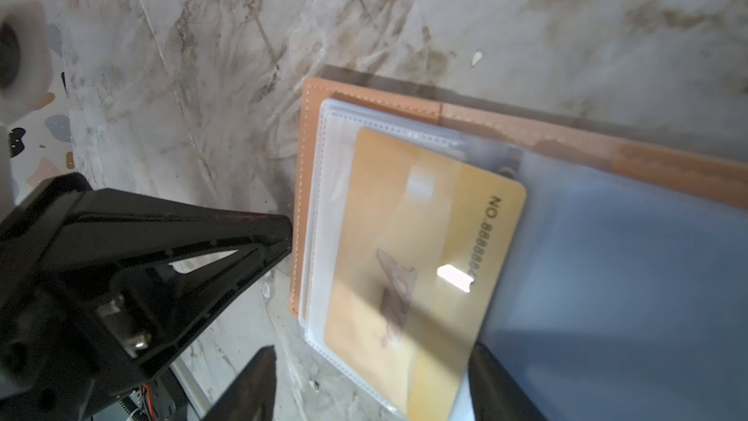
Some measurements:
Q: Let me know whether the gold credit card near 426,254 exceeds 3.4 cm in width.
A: Yes.
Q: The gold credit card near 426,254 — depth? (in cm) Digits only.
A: 10.0
